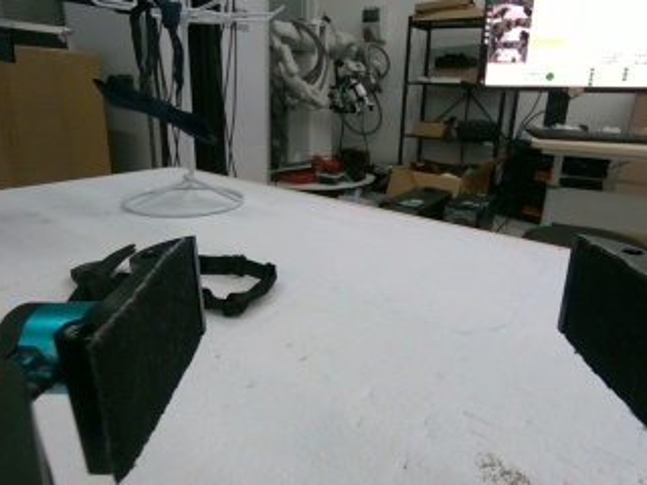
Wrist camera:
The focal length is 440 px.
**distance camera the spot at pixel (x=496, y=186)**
Roughly 2.74 m

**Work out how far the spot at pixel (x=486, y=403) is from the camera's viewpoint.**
Roughly 0.20 m

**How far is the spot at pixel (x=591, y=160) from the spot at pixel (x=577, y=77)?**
Roughly 0.99 m

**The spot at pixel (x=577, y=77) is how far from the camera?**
Roughly 1.47 m

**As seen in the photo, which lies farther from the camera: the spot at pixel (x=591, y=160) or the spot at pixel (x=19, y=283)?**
The spot at pixel (x=591, y=160)

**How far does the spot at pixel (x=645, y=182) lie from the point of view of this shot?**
Roughly 2.15 m

